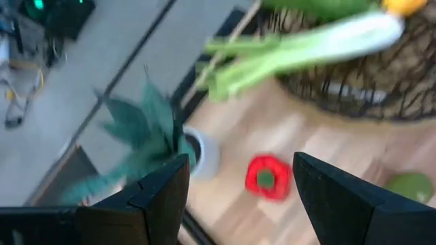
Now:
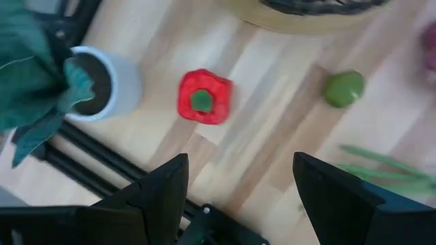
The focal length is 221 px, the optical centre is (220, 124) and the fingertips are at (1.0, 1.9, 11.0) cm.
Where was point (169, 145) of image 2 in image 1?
[232, 215]
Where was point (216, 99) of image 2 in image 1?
[277, 180]
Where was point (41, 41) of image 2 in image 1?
[170, 123]
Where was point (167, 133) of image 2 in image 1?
[232, 202]
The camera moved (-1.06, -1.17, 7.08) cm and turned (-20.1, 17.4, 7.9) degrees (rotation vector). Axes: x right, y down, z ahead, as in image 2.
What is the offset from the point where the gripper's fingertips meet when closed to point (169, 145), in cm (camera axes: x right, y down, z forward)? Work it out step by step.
Same point in image 1: (232, 215)
Lens distortion: small
With the camera's turn undone = (232, 215) rotated by (20.1, -17.4, -7.9) degrees = (172, 136)
Parallax in y = 136 − 145 = -9 px, too small to triangulate
Estimated depth ≈ 35.5 cm
Right of the camera ≈ -8.0 cm
Down from the camera ≈ 3.4 cm
Offset = (right, down, depth) − fingertips = (-8.0, 3.4, 35.5) − (1.0, 1.9, 11.0) = (-9.0, 1.5, 24.5) cm
Is that point where the fingertips would close? no
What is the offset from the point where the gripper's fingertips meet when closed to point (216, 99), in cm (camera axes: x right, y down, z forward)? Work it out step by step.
Same point in image 1: (277, 180)
Lens distortion: small
With the camera's turn undone = (277, 180) rotated by (20.1, -17.4, -7.9) degrees = (209, 97)
Parallax in x = 209 − 216 = -7 px, too small to triangulate
Estimated depth ≈ 26.6 cm
Right of the camera = (x − centre x) × depth / focal length = (216 − 220) × 26.6 / 221 = -0.5 cm
Down from the camera = (y − centre y) × depth / focal length = (99 − 124) × 26.6 / 221 = -3.0 cm
Offset = (right, down, depth) − fingertips = (-0.5, -3.0, 26.6) − (1.0, 1.9, 11.0) = (-1.5, -4.9, 15.6) cm
Is that point where the fingertips would close? no
